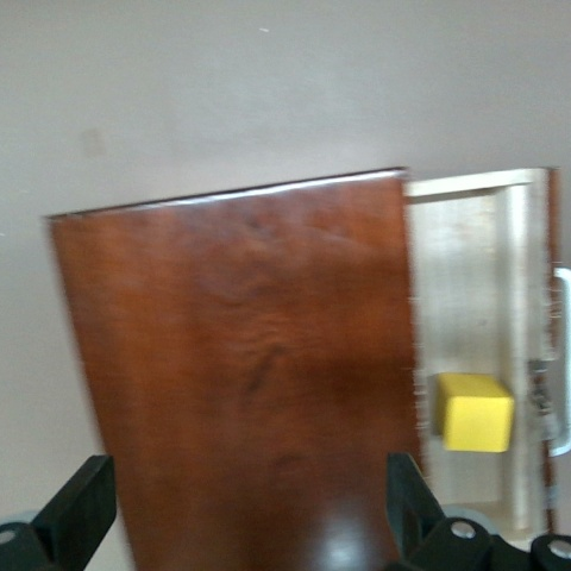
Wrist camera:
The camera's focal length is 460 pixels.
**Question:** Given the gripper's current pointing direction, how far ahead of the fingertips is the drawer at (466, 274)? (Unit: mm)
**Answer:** Estimated 239 millimeters.

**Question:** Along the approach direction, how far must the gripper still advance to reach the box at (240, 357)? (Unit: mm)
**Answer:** About 176 millimeters along the axis.

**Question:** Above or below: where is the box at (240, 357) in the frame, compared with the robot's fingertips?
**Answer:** In the frame, the box at (240, 357) is above the robot's fingertips.

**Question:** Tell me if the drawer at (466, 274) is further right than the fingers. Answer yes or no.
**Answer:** Yes.

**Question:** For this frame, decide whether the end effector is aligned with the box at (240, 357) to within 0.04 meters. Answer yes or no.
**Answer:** Yes.

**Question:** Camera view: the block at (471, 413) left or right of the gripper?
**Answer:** Right, I think.

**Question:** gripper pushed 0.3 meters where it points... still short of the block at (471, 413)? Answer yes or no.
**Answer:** No.

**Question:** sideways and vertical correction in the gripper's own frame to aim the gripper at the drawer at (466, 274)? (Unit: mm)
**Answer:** It's 172 millimeters right and 56 millimeters up.

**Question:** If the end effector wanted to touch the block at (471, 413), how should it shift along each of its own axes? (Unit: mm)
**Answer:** Shift 169 millimeters right, 59 millimeters down and 213 millimeters forward.

